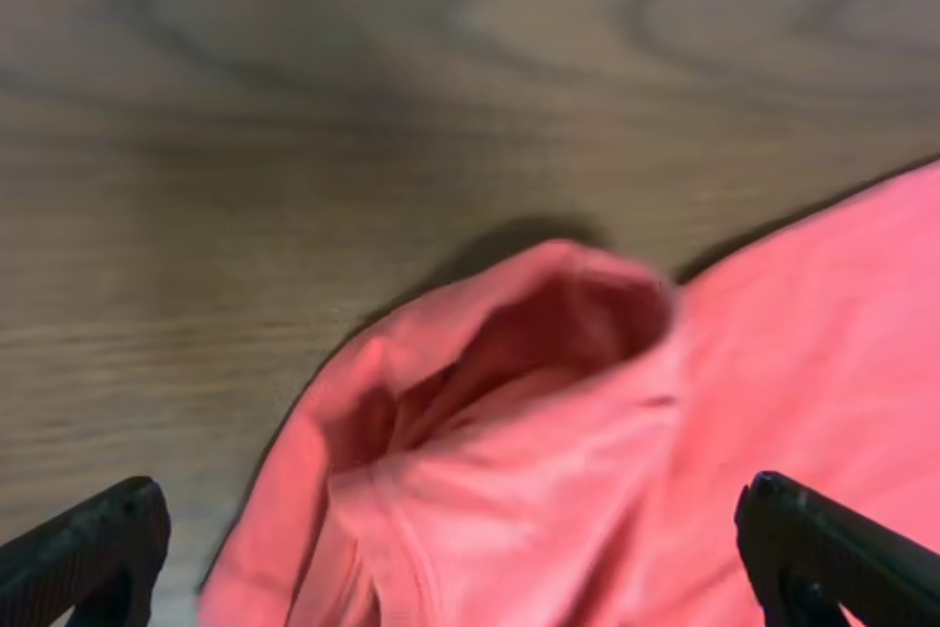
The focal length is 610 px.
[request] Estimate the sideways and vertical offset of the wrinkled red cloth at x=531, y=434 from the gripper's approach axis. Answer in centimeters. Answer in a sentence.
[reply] Aligning the claw with the wrinkled red cloth at x=531, y=434 in gripper coordinates takes 2.4 centimeters right and 4.7 centimeters down.
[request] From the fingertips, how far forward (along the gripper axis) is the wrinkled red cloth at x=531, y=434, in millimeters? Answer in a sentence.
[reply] For the fingertips to be even with the wrinkled red cloth at x=531, y=434, the arm must advance 75 millimeters.
